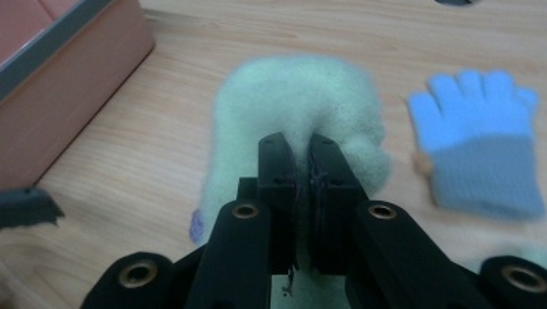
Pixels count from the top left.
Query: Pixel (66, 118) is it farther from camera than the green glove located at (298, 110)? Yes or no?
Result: yes
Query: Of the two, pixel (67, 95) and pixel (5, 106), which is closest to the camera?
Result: The closer one is pixel (5, 106).
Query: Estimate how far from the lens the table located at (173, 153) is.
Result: Looks like 10.3 in.
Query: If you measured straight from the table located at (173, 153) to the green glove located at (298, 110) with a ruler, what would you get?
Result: roughly 6.9 in
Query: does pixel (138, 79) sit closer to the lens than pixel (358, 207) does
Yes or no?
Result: no
